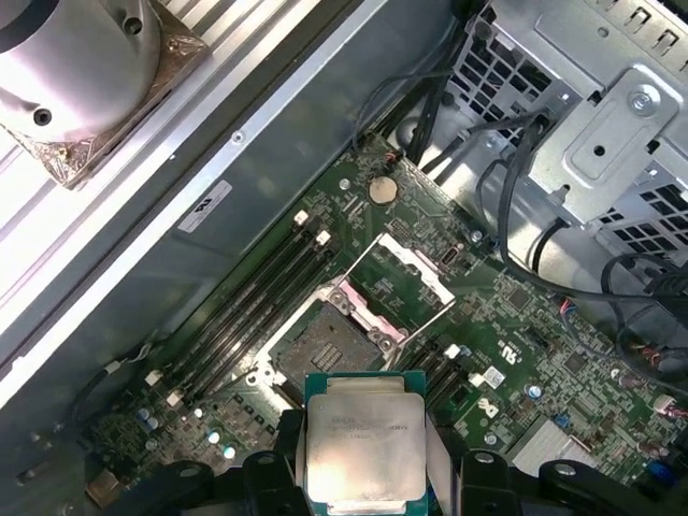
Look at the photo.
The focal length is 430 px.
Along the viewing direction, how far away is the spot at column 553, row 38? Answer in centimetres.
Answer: 23.0 cm
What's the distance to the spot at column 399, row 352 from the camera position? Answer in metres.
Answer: 0.291 m
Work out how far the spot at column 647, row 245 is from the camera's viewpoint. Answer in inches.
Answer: 11.4 in
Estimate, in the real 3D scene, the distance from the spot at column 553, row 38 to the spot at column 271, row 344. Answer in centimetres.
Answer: 25.3 cm
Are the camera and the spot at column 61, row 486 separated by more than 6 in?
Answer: yes
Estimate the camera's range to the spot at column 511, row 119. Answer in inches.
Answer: 11.3 in
